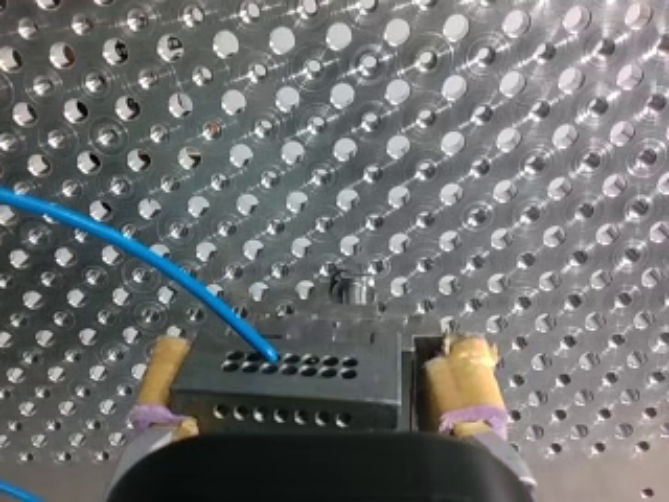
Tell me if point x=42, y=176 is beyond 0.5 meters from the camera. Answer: No
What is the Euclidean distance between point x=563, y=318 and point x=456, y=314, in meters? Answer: Estimated: 0.045 meters.
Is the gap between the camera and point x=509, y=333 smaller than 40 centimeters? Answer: Yes
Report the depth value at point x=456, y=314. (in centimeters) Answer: I'd say 27.3 centimeters.
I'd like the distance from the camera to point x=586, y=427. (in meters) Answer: I'd say 0.295 meters.
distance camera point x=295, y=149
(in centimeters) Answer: About 24.0 centimeters.
